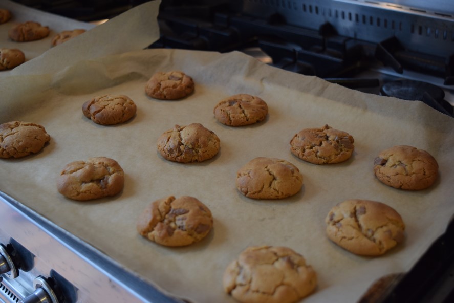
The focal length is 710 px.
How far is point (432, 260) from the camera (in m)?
0.569
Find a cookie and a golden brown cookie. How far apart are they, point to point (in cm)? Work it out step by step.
Cookie: pixel (175, 221), depth ≈ 62.3 cm
Golden brown cookie: pixel (365, 226), depth ≈ 60.3 cm
Offset across the image ≈ 16.1 cm
Depth offset = 62.3 - 60.3 = 2.0 cm
Distance = √(offset across the image² + depth offset²) = √(16.1² + 2.0²) = 16.2 cm
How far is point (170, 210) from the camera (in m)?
0.636
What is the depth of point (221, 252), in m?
0.606
